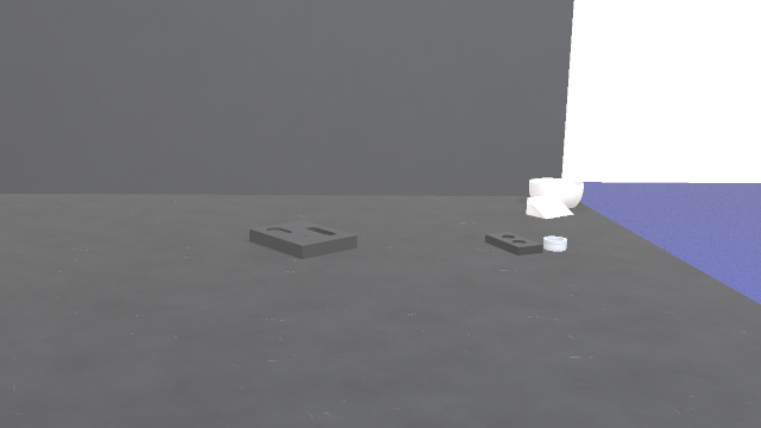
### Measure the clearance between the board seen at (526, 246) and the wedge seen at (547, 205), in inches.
7.1

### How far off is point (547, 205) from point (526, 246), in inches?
11.8

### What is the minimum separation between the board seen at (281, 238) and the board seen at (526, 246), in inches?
7.7

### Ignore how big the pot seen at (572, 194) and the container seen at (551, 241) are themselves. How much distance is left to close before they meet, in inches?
11.1

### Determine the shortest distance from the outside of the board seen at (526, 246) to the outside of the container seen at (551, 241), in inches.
0.6

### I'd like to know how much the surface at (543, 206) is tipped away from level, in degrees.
33

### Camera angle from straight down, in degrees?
78

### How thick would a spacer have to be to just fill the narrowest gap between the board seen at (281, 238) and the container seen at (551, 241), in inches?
10.6

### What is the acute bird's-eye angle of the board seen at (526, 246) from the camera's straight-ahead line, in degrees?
25

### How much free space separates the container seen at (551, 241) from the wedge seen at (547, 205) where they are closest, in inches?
7.5

